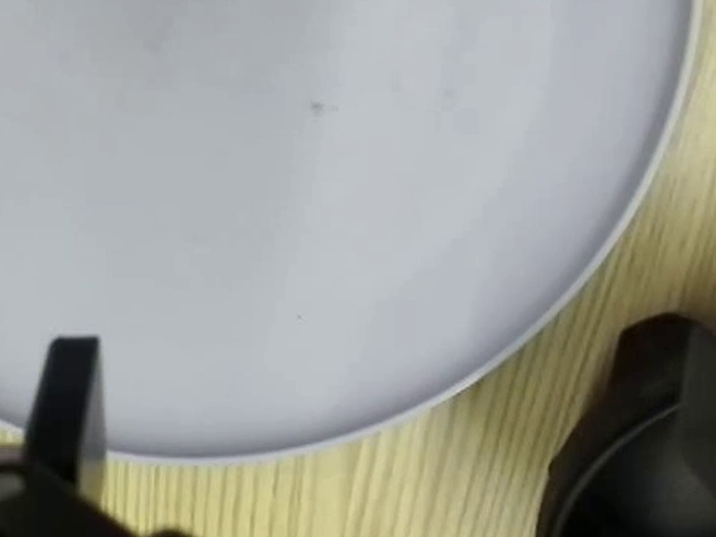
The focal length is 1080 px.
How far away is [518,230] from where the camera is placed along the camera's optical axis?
12.58 inches

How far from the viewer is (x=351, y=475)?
36.0cm

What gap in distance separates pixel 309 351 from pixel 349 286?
0.025 meters

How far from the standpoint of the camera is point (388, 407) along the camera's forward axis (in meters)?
0.333

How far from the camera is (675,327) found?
1.114ft

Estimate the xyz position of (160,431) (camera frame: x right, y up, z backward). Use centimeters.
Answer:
(-6.2, -5.1, -33.5)

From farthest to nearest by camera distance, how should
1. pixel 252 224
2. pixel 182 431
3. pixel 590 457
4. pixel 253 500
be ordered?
pixel 253 500 > pixel 182 431 > pixel 252 224 > pixel 590 457

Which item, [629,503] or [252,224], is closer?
[252,224]

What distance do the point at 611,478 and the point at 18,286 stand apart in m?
0.191

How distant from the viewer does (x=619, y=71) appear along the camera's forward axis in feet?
0.986

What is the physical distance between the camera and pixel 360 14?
0.959 feet

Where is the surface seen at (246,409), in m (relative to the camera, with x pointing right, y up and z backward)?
(-0.035, -0.044, -0.336)

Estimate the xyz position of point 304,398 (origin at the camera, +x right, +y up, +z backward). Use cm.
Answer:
(-1.7, -4.0, -33.6)

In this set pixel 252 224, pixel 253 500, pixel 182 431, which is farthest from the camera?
pixel 253 500

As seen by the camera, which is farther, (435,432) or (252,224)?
(435,432)

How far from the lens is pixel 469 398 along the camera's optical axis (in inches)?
13.81

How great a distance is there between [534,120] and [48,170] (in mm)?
138

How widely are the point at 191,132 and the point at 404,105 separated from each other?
0.196ft

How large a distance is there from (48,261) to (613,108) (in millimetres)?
165

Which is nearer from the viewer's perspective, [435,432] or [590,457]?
[590,457]

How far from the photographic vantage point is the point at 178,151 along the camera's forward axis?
304 mm

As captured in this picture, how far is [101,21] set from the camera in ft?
0.938

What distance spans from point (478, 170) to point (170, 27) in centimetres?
9.6
